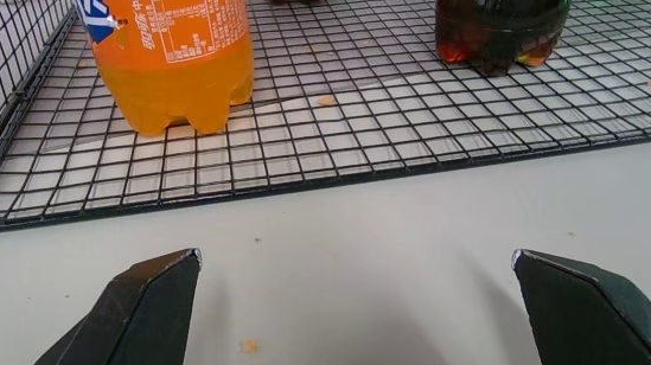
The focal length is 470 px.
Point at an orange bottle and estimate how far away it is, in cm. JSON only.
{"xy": [163, 18], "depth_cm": 15.2}
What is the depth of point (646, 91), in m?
0.210
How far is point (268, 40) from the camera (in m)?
0.262
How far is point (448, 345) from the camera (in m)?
0.123
